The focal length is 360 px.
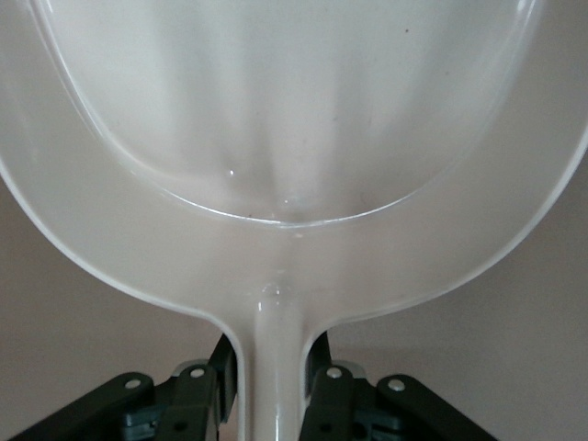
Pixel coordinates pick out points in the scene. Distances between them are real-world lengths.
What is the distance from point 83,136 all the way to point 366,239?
13.7cm

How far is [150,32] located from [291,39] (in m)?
0.061

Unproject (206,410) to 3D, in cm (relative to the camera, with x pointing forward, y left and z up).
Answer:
(9.1, 2.3, -4.8)

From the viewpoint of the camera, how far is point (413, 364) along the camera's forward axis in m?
0.244

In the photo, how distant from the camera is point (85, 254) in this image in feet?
0.436

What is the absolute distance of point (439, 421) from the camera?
9.3 cm

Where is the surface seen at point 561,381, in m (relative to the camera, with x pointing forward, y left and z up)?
(0.244, -0.183, -0.109)

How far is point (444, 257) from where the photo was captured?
5.61 inches

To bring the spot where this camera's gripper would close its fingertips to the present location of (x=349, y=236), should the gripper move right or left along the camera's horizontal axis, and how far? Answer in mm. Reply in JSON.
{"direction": "right", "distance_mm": 36}

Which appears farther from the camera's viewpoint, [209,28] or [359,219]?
[359,219]

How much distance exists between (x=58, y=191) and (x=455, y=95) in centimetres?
17.1

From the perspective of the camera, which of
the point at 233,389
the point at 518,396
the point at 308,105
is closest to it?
the point at 233,389

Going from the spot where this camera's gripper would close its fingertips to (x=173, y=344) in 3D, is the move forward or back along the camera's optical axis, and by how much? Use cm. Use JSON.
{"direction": "forward", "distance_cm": 8.3}

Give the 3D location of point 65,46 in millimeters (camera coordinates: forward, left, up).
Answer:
(152, 100, 77)

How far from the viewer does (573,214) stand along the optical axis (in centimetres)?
19.1

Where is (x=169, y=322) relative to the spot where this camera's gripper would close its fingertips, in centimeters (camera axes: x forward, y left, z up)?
(7.5, 7.6, -0.4)

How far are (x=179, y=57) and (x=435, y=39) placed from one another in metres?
0.111

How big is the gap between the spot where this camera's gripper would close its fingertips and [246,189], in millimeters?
83

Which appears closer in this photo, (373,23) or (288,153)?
(373,23)

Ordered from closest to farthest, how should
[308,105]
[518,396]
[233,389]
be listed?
[233,389]
[308,105]
[518,396]

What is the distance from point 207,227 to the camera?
17.6 centimetres

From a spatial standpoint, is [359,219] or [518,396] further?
[518,396]

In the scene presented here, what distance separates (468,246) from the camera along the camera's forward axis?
0.139m

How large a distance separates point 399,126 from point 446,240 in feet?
0.187

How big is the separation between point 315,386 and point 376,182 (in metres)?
0.102

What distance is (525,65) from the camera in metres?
0.143

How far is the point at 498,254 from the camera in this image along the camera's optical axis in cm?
12.7
